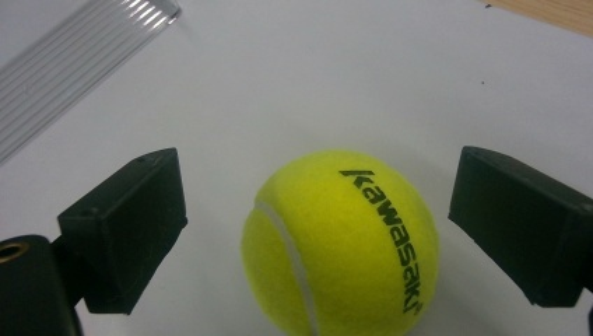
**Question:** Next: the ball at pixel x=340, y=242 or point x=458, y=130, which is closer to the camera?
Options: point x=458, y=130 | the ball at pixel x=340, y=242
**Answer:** the ball at pixel x=340, y=242

